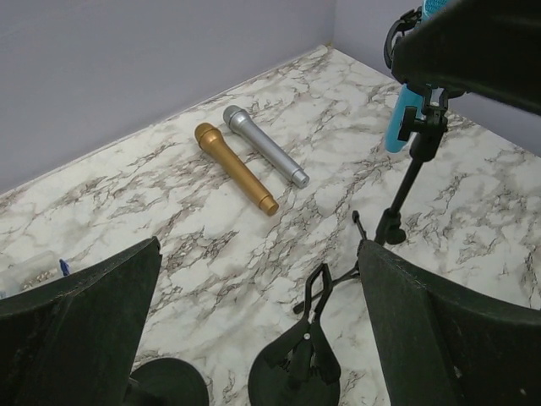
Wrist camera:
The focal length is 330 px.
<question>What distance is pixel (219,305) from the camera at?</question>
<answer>The camera is 46.0cm from pixel (219,305).</answer>
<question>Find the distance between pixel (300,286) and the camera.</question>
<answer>Pixel (300,286) sits about 47.8cm away.</answer>
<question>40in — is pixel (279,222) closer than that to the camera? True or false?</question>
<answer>True.</answer>
